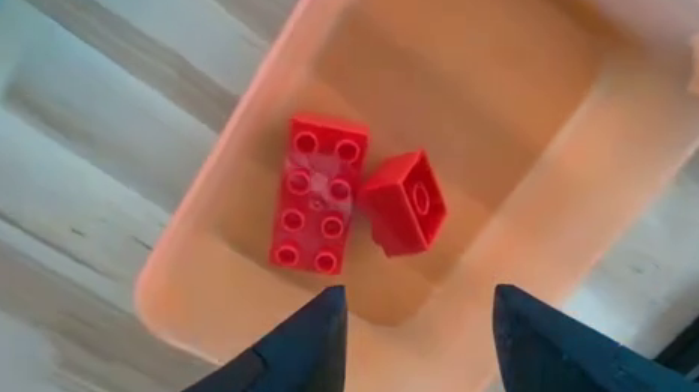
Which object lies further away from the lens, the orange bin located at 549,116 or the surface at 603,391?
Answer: The orange bin located at 549,116.
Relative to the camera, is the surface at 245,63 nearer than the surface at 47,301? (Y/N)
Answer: Y.
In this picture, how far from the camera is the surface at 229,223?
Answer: 8.9in.
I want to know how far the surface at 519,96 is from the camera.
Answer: 8.2in.
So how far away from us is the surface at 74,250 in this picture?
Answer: 9.1in.
